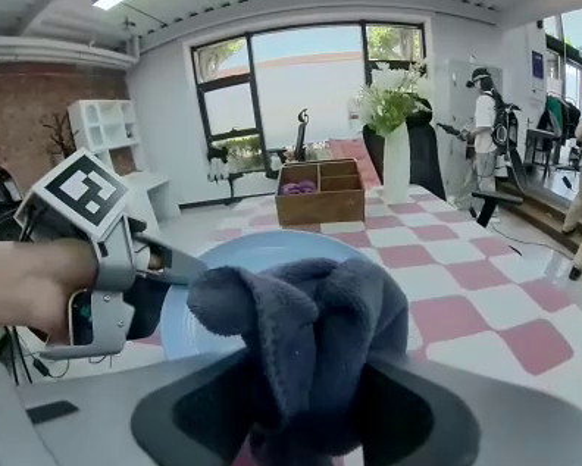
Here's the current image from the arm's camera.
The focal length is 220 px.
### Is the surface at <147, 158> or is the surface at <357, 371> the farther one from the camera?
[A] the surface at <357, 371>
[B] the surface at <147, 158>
B

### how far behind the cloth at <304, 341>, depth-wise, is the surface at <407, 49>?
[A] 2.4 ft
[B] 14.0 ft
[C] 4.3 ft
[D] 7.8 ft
D

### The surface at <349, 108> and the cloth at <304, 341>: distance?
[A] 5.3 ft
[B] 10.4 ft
B

